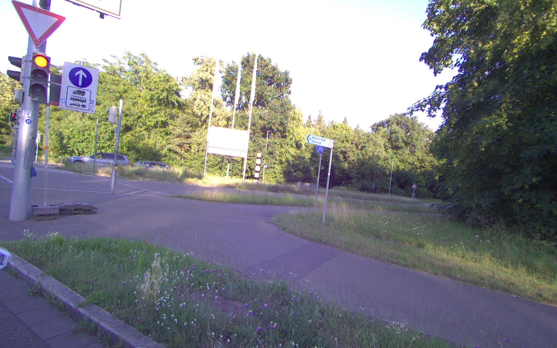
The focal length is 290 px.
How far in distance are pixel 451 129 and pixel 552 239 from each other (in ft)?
12.9

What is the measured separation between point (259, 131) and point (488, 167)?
130 feet

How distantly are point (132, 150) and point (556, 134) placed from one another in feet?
141

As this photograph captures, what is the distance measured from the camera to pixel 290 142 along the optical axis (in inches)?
2123

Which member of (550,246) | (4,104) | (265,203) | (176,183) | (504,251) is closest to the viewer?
(504,251)

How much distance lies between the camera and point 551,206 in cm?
726

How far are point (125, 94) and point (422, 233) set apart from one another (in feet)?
186

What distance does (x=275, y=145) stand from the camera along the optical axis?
1882 inches

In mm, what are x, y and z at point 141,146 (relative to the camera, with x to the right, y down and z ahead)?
(-20087, -4895, 41591)

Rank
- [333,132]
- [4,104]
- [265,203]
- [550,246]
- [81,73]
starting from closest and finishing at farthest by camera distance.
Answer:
[81,73] < [550,246] < [265,203] < [4,104] < [333,132]

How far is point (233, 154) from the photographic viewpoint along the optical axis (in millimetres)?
23700

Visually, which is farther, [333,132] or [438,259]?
[333,132]

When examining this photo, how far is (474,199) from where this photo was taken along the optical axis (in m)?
10.7

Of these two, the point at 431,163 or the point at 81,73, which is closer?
the point at 81,73

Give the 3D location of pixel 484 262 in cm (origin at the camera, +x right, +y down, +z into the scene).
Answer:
(427, 162, 599)

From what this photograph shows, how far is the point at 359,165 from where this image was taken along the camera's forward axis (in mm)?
67547

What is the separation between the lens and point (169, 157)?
140 ft

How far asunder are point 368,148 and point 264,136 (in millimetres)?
24875

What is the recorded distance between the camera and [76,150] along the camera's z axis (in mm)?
37859

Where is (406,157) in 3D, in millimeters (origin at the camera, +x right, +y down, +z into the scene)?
(32551, -5945, 73775)

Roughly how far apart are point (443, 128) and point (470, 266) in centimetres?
460

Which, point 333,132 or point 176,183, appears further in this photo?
point 333,132

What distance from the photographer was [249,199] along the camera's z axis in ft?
44.0
